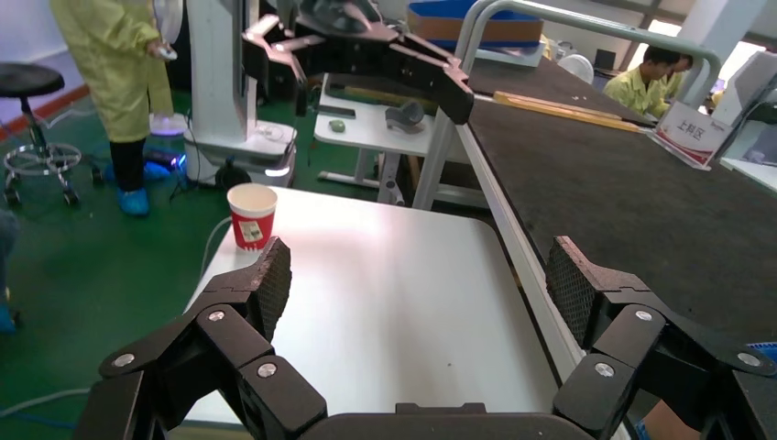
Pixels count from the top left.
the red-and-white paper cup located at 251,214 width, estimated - 7cm.
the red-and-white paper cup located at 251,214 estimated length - 13cm.
